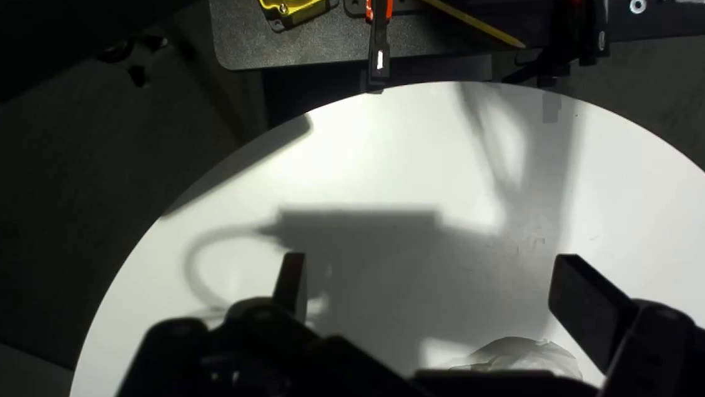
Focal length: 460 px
Depth of the bag at pixel column 526, row 352 from the viewer?
A: 291 millimetres
B: 570 millimetres
C: 1116 millimetres
=> B: 570 millimetres
Need the farther of the surface at column 667, row 90 and the surface at column 434, row 359 from the camera.
A: the surface at column 667, row 90
B: the surface at column 434, row 359
=> A: the surface at column 667, row 90
Camera distance of the surface at column 112, row 119?
A: 685 millimetres
B: 3026 millimetres
C: 1440 millimetres
D: 326 millimetres
=> C: 1440 millimetres
How far from the camera would you say the surface at column 572, row 362 is?
A: 883 millimetres
B: 2060 millimetres
C: 1348 millimetres
D: 578 millimetres
=> D: 578 millimetres
Find the distance between the surface at column 672, row 257 and the camera.
A: 390 millimetres
B: 592 millimetres
=> B: 592 millimetres
Given 2900 millimetres, is the surface at column 57, row 372 nearer the camera than that?
A: No
B: Yes
=> B: Yes
